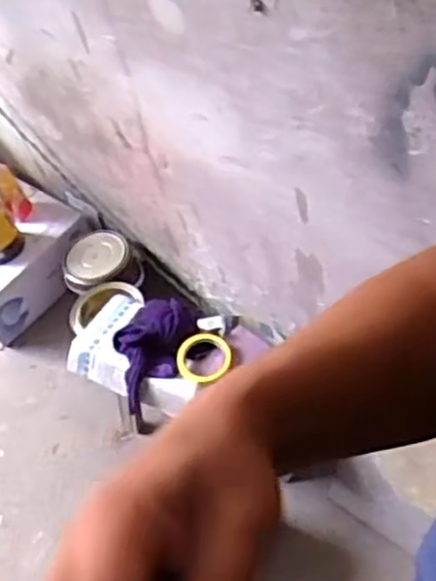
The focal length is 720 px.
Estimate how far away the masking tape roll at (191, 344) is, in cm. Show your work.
Opposite edges: (175, 358), (233, 358)
Physical size ≈ 10.8 cm
Apparent size = 233 - 175 = 58 px
Distance from the camera = focal length · physical size / apparent size = 720 · 10.8 / 58 = 134.1 cm
